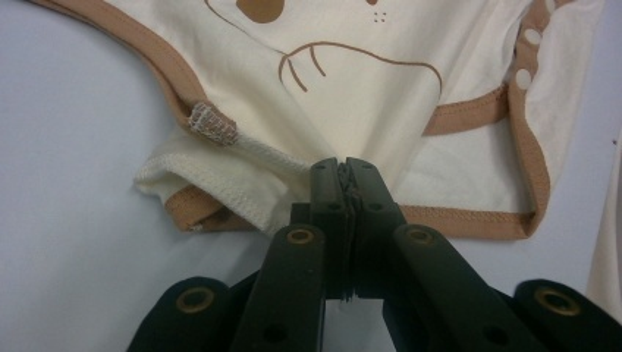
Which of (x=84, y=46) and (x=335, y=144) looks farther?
(x=84, y=46)

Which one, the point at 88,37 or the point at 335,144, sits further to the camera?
the point at 88,37

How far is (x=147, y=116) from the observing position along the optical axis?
11.9 centimetres

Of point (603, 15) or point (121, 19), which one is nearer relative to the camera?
point (121, 19)

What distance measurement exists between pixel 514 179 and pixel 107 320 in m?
0.149

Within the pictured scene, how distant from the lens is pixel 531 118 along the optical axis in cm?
13.4

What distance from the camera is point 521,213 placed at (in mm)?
118

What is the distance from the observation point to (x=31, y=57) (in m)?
0.124

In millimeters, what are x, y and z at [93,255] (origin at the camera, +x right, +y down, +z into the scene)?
(-70, 25, 101)

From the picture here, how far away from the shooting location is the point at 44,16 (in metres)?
0.132

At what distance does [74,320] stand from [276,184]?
0.073 meters

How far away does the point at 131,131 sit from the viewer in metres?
0.117

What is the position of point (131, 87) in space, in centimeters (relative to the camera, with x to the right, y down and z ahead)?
(-7.0, -3.5, 12.3)

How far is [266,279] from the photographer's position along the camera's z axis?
0.192 feet

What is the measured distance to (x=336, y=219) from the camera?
2.97 inches

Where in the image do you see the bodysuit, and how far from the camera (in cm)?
[352,88], 13.2 cm

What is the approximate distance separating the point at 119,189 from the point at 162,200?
1.9cm
